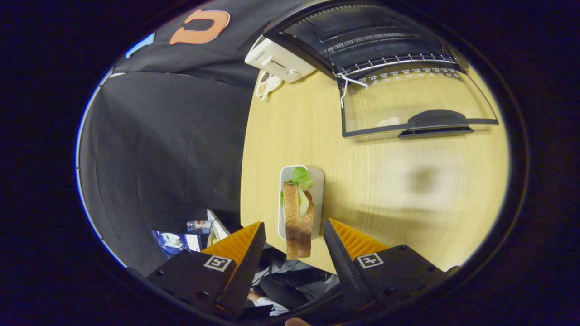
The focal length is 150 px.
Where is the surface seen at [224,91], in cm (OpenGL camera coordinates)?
(-40.9, 52.4, -68.8)

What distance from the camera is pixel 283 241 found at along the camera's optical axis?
1.034ft

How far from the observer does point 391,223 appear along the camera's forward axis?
0.159m

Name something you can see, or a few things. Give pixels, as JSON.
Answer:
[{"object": "toaster oven", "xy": [362, 41]}, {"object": "table", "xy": [422, 181]}]

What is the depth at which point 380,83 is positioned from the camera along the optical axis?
0.580 feet

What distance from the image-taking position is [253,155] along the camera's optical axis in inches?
18.59

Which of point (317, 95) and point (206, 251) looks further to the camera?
point (317, 95)

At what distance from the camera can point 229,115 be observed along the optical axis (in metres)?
0.788

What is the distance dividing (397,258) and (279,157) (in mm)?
338

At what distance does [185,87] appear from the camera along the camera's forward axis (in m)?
0.530

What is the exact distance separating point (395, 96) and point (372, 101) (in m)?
0.044

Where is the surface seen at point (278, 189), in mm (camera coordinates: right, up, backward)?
(-37, -56, -350)

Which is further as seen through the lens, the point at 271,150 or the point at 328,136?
the point at 271,150

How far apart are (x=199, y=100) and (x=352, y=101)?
82.7 centimetres

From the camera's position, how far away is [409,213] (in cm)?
14.2

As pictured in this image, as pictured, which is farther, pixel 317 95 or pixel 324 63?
pixel 317 95

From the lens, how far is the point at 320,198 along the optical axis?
251 millimetres

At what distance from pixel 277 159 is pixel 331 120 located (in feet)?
0.585
